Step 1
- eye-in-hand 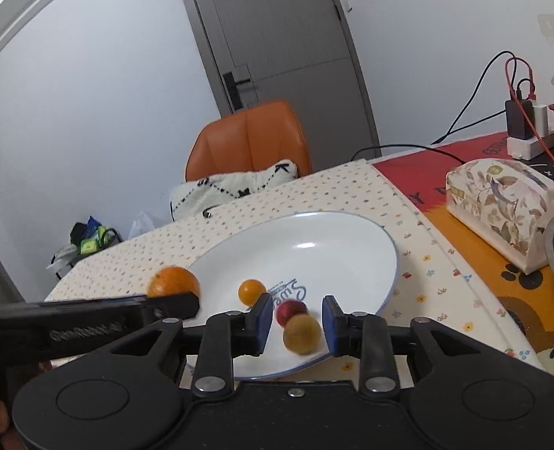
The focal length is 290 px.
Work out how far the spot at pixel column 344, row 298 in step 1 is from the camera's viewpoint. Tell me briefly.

Roughly 8.8 inches.

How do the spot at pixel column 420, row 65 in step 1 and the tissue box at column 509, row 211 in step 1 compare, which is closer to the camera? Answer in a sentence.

The tissue box at column 509, row 211 in step 1 is nearer the lens.

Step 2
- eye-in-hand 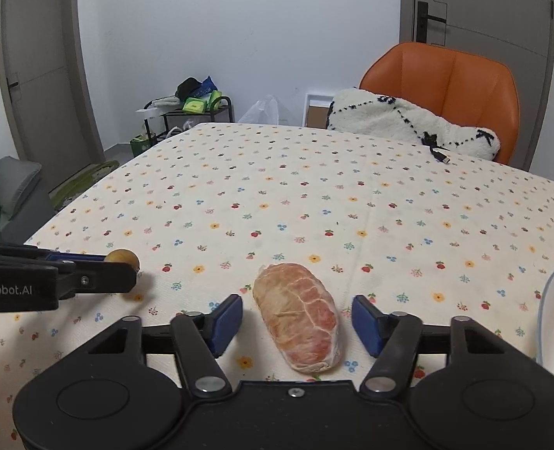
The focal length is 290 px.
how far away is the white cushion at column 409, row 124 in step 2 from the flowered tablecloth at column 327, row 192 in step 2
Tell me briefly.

Approximately 20.0 inches.

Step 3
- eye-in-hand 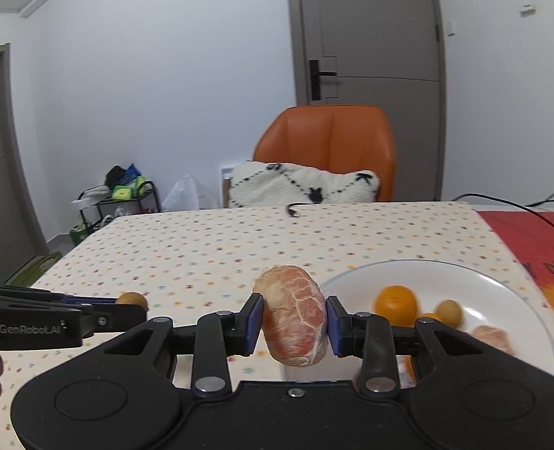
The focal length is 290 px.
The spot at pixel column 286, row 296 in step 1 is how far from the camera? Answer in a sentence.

Its depth is about 9.9 inches.

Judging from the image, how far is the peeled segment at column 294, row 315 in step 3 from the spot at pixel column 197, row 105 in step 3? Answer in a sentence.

The distance is about 68.7 inches.

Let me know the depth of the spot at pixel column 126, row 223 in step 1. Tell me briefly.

Close to 72.2 inches.

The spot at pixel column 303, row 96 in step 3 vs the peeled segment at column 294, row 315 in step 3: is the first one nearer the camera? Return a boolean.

false

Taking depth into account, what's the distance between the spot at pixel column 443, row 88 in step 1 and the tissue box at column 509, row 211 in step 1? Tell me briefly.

About 35.5 inches.

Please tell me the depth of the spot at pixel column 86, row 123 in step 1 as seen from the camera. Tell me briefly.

Around 60.7 inches.

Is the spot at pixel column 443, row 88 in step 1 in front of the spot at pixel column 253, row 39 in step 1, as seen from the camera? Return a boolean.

true

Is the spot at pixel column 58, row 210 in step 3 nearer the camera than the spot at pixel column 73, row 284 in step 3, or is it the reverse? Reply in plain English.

The spot at pixel column 73, row 284 in step 3, by the look of it.

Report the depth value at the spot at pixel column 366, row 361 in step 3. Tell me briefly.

2.6 inches, roughly.

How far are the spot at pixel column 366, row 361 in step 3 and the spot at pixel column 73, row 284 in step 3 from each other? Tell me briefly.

approx 16.6 inches

